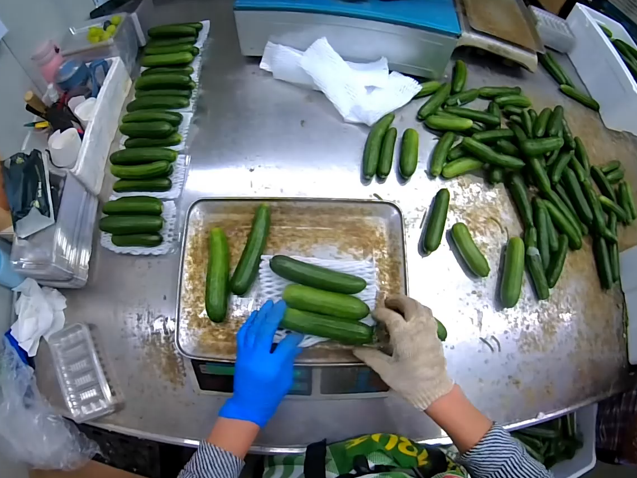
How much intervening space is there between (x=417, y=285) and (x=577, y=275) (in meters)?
0.42

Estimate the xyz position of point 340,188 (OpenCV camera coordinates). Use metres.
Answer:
(0.043, -0.097, 0.662)

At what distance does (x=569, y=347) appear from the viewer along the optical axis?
57.1cm

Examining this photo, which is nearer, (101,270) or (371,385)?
(371,385)

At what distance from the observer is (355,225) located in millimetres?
516

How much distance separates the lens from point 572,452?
2.233 ft

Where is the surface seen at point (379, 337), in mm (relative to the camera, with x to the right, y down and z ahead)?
(85, 140, 467)

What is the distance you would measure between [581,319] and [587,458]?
0.51 m

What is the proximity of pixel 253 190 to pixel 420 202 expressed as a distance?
12.94 inches

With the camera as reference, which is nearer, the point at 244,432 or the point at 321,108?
the point at 244,432

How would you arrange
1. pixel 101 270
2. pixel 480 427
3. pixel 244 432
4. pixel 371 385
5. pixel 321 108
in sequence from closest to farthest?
1. pixel 480 427
2. pixel 244 432
3. pixel 371 385
4. pixel 101 270
5. pixel 321 108

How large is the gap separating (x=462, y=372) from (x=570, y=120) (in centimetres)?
80.3

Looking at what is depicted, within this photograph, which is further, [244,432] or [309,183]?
[309,183]

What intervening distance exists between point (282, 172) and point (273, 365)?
0.39 metres

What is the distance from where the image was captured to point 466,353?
56.3cm

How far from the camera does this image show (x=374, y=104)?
0.70 meters

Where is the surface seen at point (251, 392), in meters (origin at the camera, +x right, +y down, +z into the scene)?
(-0.084, 0.189, 0.388)

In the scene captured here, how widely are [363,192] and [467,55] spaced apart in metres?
0.57

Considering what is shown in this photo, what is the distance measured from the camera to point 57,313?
1.729 ft

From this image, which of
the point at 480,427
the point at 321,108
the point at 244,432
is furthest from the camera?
the point at 321,108

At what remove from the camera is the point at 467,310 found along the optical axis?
58.7 centimetres

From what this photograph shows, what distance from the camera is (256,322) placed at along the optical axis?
0.42 m

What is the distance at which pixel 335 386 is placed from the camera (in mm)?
495
